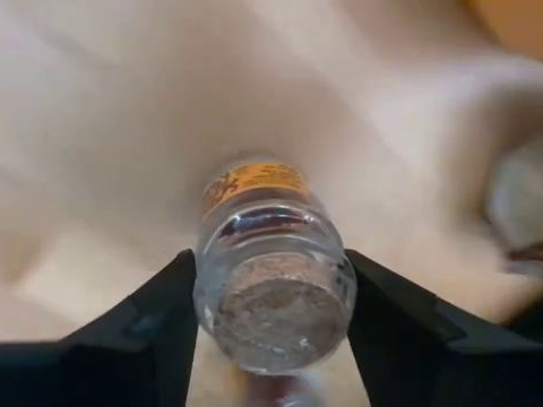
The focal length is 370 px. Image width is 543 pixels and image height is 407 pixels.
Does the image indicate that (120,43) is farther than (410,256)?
No

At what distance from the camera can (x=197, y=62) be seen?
0.131 m

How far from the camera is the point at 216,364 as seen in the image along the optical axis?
179mm

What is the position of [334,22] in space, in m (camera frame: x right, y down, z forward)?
(0.022, -0.065, 0.132)

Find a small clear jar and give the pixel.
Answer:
(272,271)

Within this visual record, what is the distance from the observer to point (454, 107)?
0.153 meters

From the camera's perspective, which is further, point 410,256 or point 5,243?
point 410,256

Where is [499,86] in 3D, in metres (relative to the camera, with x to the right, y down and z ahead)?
(0.089, -0.046, 0.152)

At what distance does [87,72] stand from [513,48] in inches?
5.89

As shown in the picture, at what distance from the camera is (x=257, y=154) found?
0.149 m

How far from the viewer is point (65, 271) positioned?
16.0cm

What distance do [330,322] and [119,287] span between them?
0.392 feet

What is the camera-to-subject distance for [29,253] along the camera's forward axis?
153mm

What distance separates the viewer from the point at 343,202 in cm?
16.6

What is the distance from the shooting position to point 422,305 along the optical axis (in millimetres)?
72

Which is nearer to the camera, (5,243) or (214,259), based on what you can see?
(214,259)

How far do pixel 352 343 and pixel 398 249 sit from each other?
92 millimetres

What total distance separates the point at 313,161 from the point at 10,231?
13.3cm
